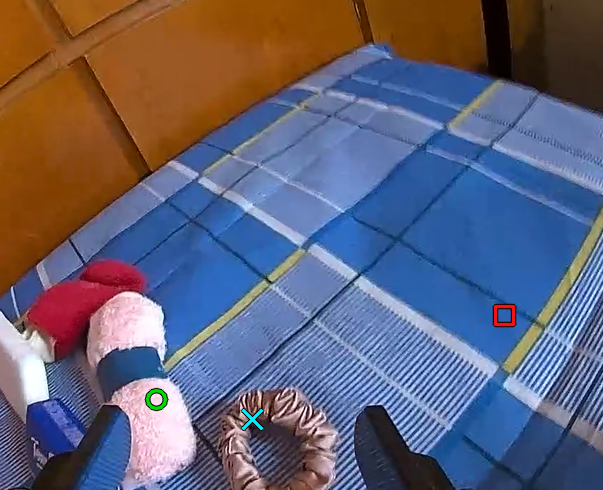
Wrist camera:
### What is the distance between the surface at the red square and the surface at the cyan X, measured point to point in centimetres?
15.3 centimeters

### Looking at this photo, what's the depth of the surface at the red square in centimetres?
23.1 centimeters

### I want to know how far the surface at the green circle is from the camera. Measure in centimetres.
22.0 centimeters

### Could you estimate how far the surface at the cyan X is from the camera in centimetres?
21.8 centimeters

